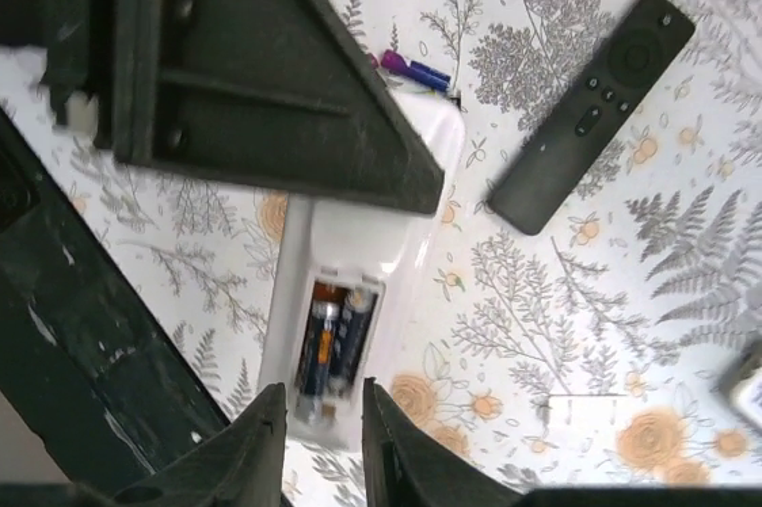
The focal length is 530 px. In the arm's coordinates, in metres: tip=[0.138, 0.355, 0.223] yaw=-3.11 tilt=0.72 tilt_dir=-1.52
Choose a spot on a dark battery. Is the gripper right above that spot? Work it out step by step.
Dark battery: pixel (357, 313)
Going straight down, the gripper lands at: (327, 364)
Offset right in the picture ≈ 0.010 m
Offset up in the picture ≈ 0.019 m
Picture right, in the arm's axes = (cos(yaw), sin(yaw)) = (cos(-3.11), sin(-3.11)) = (-1.000, -0.032)
Picture up, in the arm's axes = (-sin(yaw), cos(yaw)) = (0.032, -1.000)
Move = offset right × picture right + offset up × picture up = 0.010 × (-1.000, -0.032) + 0.019 × (0.032, -1.000) = (-0.009, -0.019) m
Goal = tip + move = (0.138, 0.355) + (-0.009, -0.019) = (0.129, 0.336) m
Length of the move = √((-0.009)² + (-0.019)²) = 0.021 m
Lined up (within 0.02 m)? 0.021 ≥ 0.02, so no
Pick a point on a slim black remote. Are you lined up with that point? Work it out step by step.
Slim black remote: pixel (655, 31)
Going straight down, the gripper lands at: (327, 364)
Offset right in the picture ≈ 0.185 m
Offset up in the picture ≈ 0.164 m
Picture right, in the arm's axes = (cos(yaw), sin(yaw)) = (cos(-3.11), sin(-3.11)) = (-1.000, -0.032)
Picture up, in the arm's axes = (-sin(yaw), cos(yaw)) = (0.032, -1.000)
Move = offset right × picture right + offset up × picture up = 0.185 × (-1.000, -0.032) + 0.164 × (0.032, -1.000) = (-0.180, -0.170) m
Goal = tip + move = (0.138, 0.355) + (-0.180, -0.170) = (-0.042, 0.185) m
Length of the move = √((-0.180)² + (-0.170)²) = 0.248 m
Lined up (within 0.02 m)? 0.248 ≥ 0.02, so no
